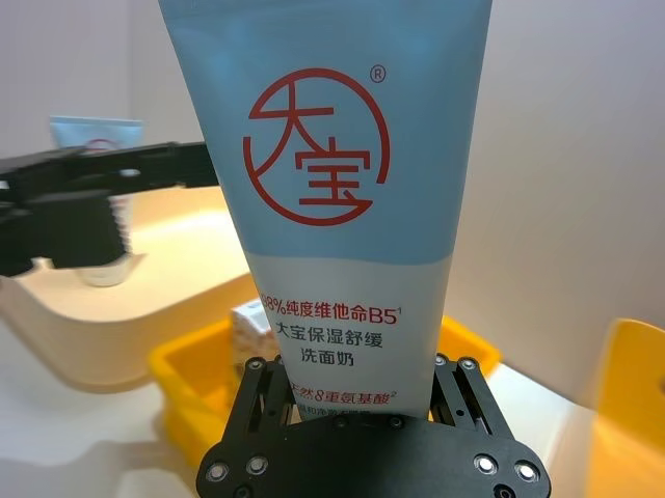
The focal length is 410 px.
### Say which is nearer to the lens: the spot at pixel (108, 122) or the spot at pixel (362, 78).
the spot at pixel (362, 78)

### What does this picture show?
It shows a close-up of a Chinese-labelled face wash tube at a black gripper, with a yellow container and another similar tube blurred behind it.

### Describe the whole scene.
A light-blue and white tube with red and dark Chinese lettering fills the middle of the view, just above a black gripper. Behind it are a yellow container with a whitish carton in it and a pale rounded surface with a similar tube standing on it. Another yellow object is at the right edge, and the background is a plain light wall.

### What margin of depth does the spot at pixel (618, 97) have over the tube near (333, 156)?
25.5 cm

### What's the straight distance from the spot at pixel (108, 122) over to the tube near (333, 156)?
38.3 cm

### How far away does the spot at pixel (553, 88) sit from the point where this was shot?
36.9 cm

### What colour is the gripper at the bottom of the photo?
Black

